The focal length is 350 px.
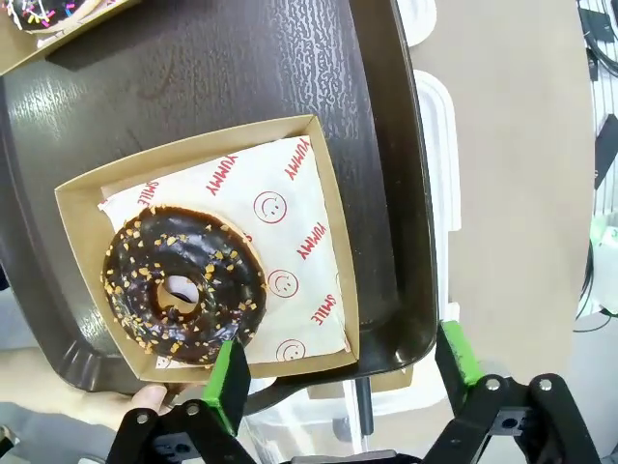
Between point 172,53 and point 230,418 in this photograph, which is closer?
point 230,418

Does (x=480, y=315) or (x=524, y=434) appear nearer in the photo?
(x=524, y=434)

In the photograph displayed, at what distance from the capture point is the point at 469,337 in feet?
1.489

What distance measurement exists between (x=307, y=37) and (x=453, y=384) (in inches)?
7.36

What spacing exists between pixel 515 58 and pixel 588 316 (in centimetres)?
61.8

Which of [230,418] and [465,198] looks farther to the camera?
[465,198]

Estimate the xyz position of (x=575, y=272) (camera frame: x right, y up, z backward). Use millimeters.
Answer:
(411, -54, -422)

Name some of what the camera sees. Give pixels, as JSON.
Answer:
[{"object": "chocolate donut", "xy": [184, 282]}]

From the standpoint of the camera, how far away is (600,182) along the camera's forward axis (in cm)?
49.8

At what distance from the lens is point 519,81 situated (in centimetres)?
33.6

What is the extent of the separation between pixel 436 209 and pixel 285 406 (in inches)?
13.87

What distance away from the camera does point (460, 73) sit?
13.30 inches

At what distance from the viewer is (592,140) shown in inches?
13.99

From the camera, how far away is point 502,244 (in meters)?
0.406

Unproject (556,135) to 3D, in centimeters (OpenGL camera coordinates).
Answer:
(32.1, 13.0, -35.6)

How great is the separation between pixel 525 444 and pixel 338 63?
0.200 metres

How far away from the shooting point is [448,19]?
31.6cm

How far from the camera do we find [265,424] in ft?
1.650
